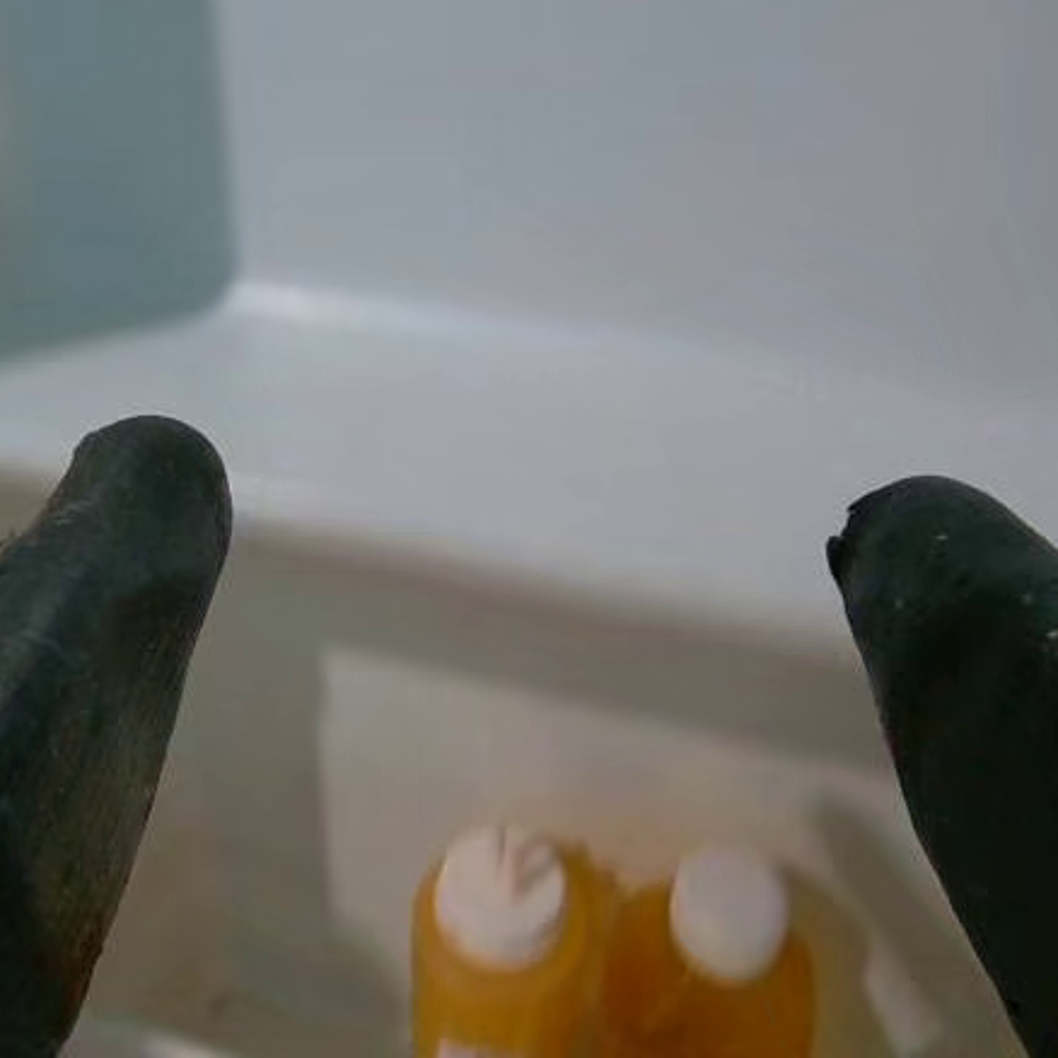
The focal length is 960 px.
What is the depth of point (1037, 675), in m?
0.068
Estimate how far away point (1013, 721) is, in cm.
7.1
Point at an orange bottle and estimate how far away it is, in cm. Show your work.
Pixel: (706, 974)
Endpoints: (609, 952), (807, 952)
Span in the image = 807 − 609 = 198 px
Actual span ≈ 5.1 cm
Depth = focal length × actual span ÷ span in the image = 960 × 5.1 ÷ 198 = 24.7 cm
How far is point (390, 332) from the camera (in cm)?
19.5
